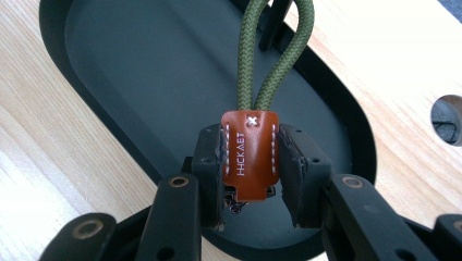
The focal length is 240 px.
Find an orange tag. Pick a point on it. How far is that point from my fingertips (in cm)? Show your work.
Where the fingertips would meet: at (249, 148), depth ≈ 11.2 cm
Orange tag: at (251, 126), depth ≈ 9.7 cm
Forward = object depth − fingertip depth = 9.7 − 11.2 = -1.5 cm
Right of the fingertips ≈ 0.0 cm
Down from the fingertips ≈ -1.0 cm
Distance = √(forward² + right² + down²) = √((-1.5)² + 0.0² + (-1.0)²) = 1.8 cm
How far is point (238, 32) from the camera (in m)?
0.214
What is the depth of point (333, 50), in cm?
21.8
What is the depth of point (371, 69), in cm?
21.8
